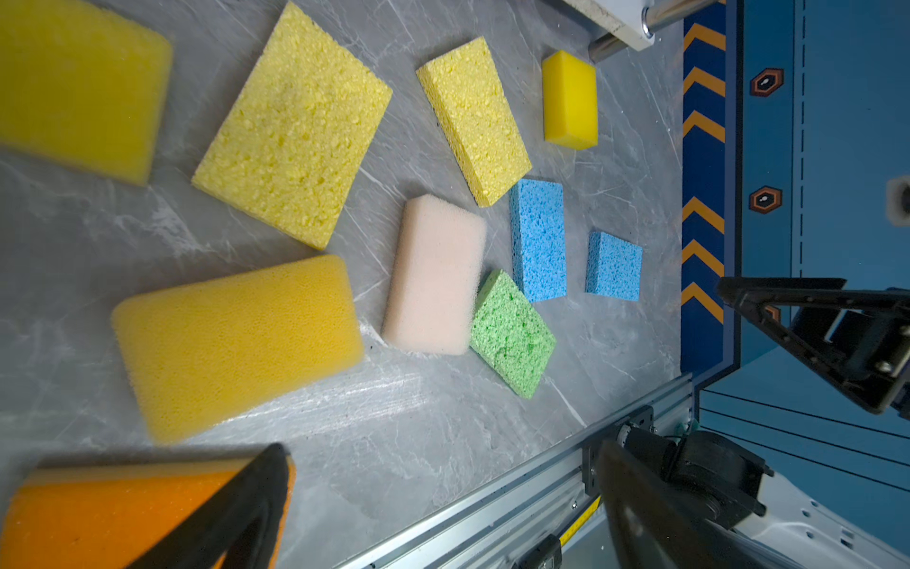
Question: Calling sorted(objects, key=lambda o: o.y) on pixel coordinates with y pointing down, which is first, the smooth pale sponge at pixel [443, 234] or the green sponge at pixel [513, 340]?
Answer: the smooth pale sponge

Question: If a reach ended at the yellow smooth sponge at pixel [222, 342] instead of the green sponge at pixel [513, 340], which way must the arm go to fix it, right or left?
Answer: right

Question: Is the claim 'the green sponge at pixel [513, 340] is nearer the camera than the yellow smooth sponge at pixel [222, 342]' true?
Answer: no

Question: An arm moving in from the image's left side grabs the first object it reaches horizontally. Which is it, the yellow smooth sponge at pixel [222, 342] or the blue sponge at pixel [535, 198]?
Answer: the yellow smooth sponge

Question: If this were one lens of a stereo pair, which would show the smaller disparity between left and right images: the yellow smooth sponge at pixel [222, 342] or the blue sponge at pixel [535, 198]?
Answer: the blue sponge

